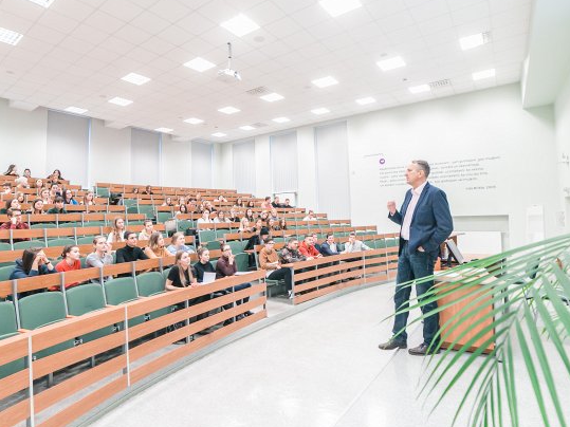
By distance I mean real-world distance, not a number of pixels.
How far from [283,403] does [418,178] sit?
1.75 meters

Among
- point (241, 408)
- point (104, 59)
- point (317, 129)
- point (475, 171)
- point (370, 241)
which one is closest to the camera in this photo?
point (241, 408)

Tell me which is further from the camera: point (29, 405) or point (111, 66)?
point (111, 66)

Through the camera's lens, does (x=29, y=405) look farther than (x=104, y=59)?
No

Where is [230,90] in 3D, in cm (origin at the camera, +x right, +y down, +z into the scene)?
(-125, -277, 827)

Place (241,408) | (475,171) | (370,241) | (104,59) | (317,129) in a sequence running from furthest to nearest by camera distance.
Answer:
1. (317,129)
2. (475,171)
3. (370,241)
4. (104,59)
5. (241,408)

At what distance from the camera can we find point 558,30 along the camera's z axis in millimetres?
4824

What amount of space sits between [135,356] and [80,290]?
74cm

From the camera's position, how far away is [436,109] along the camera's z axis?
9676 millimetres

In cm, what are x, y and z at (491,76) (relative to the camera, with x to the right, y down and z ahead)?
(429, -289, 824)

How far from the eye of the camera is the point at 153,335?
321cm

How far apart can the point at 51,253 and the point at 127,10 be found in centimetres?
348

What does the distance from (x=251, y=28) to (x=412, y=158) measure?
18.9ft

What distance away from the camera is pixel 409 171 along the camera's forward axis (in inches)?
106

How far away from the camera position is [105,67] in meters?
6.70

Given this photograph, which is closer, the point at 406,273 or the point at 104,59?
the point at 406,273

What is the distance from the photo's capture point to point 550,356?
2700mm

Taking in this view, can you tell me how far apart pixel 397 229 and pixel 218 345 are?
843cm

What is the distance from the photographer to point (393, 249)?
756cm

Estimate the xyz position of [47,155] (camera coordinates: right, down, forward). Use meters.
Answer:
(-6.30, -1.53, 9.41)

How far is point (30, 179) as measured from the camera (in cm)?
753

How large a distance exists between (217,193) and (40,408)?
9750 millimetres

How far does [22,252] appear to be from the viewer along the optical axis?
3.44 m
